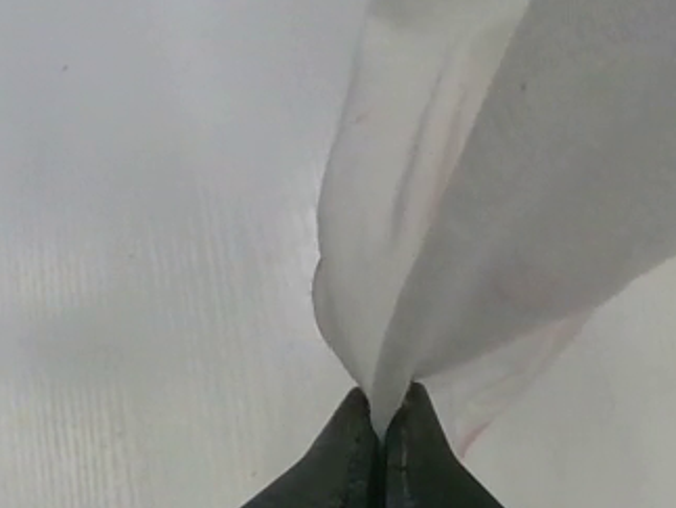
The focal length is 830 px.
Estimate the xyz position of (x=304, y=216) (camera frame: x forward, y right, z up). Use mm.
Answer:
(366, -14, 16)

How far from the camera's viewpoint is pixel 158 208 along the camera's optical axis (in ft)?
1.204

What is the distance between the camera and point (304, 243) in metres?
0.362

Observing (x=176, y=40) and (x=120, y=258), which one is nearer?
(x=120, y=258)

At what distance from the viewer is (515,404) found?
34.1cm

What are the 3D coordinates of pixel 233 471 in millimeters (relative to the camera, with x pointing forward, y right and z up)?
(332, -41, -87)

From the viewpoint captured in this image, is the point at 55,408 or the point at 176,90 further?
the point at 176,90

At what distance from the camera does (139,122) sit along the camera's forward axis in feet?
1.246

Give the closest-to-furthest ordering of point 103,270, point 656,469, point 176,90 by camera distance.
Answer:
point 656,469, point 103,270, point 176,90

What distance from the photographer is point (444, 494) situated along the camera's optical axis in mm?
91

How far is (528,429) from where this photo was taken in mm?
338

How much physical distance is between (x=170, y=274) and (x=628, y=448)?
207 millimetres

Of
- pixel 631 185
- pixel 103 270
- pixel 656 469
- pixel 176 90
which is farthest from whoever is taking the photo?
pixel 176 90

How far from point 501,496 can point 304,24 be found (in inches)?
9.14

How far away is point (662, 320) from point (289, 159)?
18.0 centimetres

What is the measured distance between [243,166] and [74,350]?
0.106 metres

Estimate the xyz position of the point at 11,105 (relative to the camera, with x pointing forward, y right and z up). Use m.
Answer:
(0.382, -0.143, 0.065)

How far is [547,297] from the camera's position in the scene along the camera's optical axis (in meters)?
0.128

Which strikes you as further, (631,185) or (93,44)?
(93,44)

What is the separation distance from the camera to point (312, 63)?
1.279 ft

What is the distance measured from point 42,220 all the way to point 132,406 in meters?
0.090

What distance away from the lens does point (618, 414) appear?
340 mm

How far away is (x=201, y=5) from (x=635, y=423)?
0.895ft
